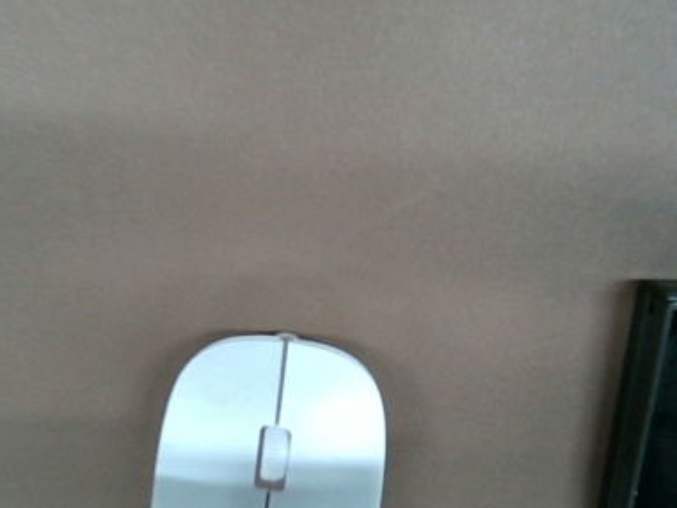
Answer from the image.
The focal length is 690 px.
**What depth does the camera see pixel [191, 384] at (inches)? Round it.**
6in, roughly.

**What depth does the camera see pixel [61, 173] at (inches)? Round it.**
6in, roughly.

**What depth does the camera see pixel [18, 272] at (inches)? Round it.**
7in, roughly.

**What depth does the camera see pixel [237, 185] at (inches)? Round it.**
7in, roughly.

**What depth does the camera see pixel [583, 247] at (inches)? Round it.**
7in, roughly.

